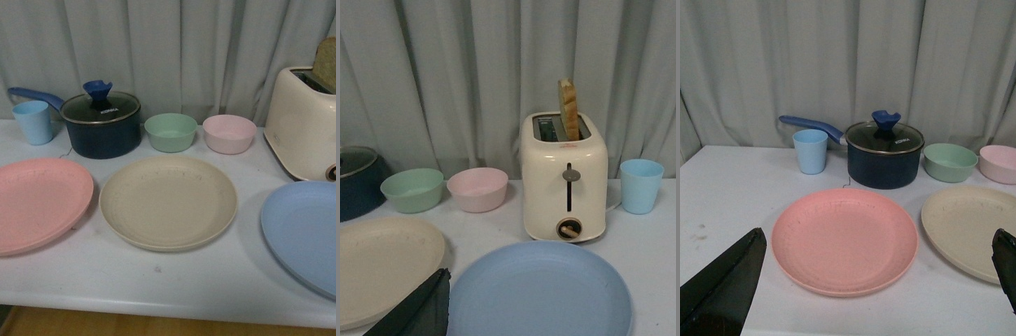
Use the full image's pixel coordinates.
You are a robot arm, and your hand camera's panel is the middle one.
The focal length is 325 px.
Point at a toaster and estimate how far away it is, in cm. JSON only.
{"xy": [563, 194], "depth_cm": 47.2}
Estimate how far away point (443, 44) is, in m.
0.55
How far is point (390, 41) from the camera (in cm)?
55.7
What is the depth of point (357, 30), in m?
0.54
